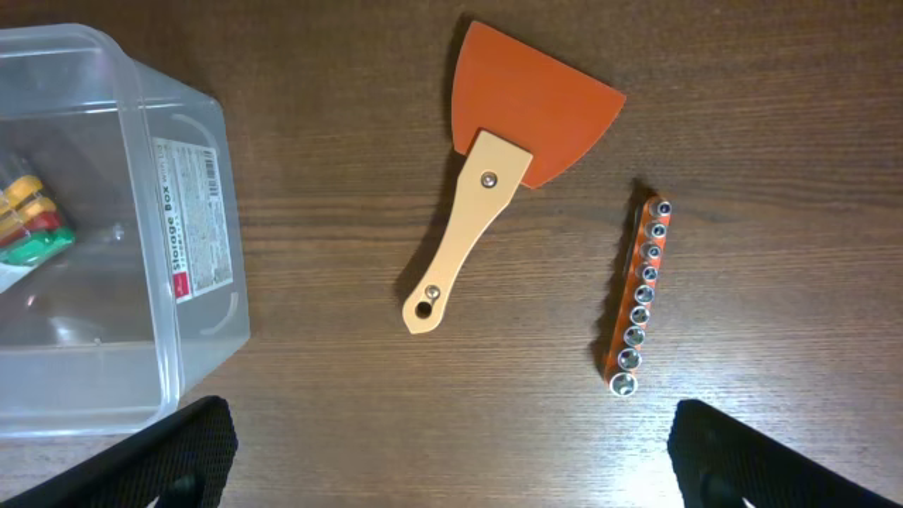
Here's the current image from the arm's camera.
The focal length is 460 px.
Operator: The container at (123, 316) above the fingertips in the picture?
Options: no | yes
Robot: yes
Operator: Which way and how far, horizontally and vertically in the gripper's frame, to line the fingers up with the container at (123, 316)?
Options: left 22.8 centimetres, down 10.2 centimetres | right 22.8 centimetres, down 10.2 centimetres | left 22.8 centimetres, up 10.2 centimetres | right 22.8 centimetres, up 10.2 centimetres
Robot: left 22.8 centimetres, down 10.2 centimetres
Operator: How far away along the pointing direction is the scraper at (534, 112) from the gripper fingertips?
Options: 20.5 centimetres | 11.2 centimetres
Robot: 20.5 centimetres
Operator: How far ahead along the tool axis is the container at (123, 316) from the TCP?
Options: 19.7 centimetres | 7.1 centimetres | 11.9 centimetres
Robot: 19.7 centimetres
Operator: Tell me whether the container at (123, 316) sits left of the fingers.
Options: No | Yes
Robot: Yes
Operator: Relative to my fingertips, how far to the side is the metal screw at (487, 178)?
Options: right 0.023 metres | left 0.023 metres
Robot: right 0.023 metres
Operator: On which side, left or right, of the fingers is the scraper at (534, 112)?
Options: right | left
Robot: right
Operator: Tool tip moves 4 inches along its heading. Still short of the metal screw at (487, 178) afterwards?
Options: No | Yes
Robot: Yes
